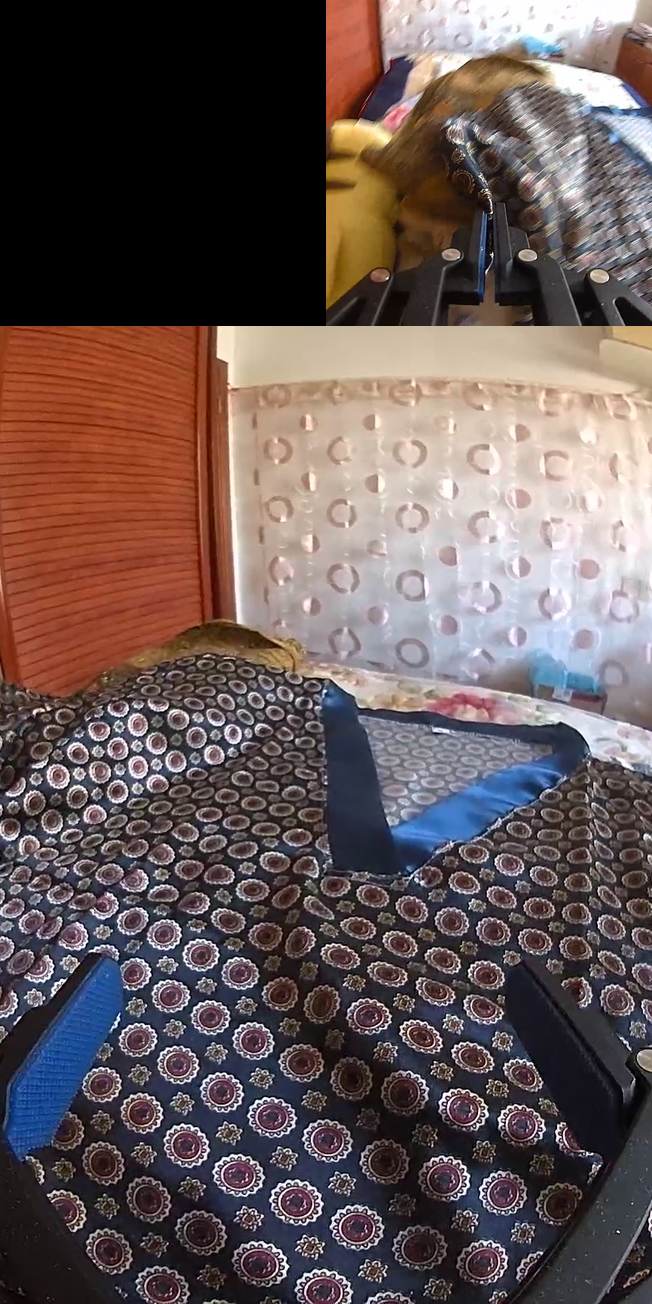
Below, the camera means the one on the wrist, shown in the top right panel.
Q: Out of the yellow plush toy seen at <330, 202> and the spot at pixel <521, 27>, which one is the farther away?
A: The spot at pixel <521, 27>.
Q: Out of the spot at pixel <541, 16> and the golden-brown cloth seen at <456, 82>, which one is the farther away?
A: The spot at pixel <541, 16>.
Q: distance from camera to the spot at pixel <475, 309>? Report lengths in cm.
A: Around 15.3 centimeters.
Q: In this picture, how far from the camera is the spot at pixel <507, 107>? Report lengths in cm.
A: Around 25.2 centimeters.
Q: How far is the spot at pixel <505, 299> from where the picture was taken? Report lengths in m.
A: Around 0.066 meters.
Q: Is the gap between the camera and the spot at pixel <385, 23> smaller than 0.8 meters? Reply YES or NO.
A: NO.
